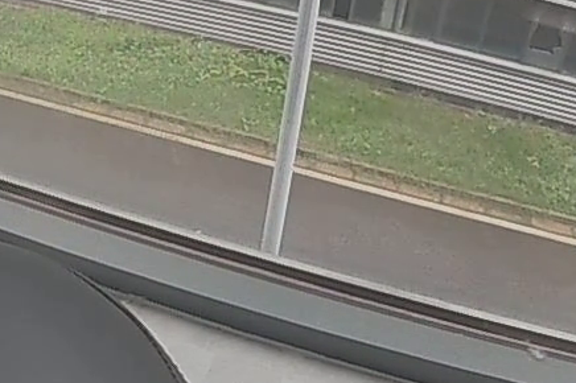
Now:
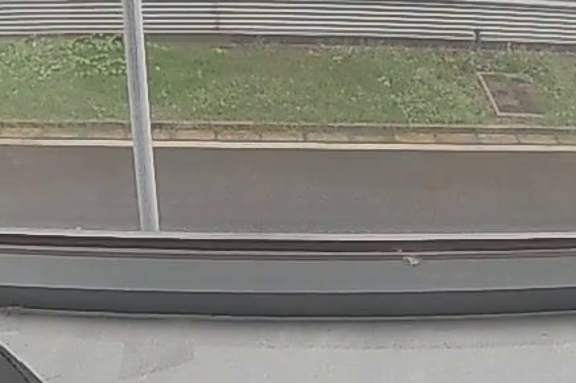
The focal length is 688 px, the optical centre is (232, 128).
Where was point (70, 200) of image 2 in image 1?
[200, 208]
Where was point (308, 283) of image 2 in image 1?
[415, 346]
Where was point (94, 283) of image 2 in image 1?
[204, 294]
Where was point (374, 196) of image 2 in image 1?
[501, 274]
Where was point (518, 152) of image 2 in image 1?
out of view
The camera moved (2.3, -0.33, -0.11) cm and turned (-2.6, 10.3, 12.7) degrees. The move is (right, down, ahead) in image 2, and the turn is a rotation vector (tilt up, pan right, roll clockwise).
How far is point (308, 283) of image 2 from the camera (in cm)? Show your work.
Match in image 1: (415, 346)
Lens distortion: too large to triangulate
Depth by eye ~ 64.0 cm
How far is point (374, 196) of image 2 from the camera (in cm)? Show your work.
Match in image 1: (501, 274)
Lens distortion: too large to triangulate
Depth by eye ~ 66.1 cm
